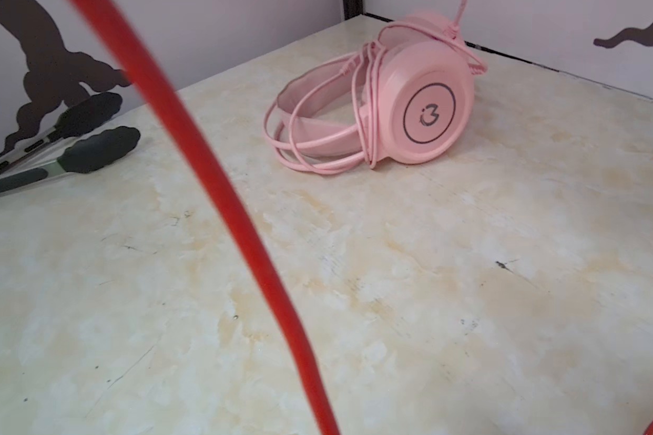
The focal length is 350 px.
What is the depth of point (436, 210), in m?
0.32
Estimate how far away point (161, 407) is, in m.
0.23
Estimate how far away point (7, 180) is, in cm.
40.8
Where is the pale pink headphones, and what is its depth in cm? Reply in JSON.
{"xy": [407, 78], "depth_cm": 29.3}
